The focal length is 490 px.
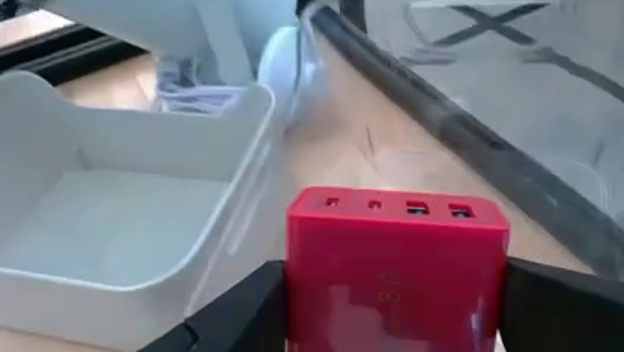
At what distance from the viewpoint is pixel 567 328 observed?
0.074 metres

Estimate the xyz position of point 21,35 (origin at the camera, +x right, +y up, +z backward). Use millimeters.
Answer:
(-311, 150, -557)

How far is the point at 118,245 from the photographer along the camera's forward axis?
0.316 m

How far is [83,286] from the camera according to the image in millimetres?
191

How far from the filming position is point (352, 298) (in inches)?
3.88

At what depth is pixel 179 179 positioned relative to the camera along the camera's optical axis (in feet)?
1.141

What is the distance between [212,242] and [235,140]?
0.356 feet

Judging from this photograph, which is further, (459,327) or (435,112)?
(435,112)

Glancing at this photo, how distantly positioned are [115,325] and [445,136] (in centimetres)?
22.8

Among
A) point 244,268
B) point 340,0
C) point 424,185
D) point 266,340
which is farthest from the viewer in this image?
point 340,0

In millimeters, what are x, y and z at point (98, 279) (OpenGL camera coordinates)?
(-127, -62, -300)

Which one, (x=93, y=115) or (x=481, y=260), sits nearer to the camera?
(x=481, y=260)

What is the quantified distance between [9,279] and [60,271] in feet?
0.367

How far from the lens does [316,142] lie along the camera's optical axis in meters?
0.361

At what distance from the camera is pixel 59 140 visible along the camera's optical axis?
0.353 meters

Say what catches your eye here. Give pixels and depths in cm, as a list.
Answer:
- bright red block (394, 325): 9.8 cm

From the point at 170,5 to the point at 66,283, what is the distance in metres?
0.185

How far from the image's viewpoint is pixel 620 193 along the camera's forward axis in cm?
26.7
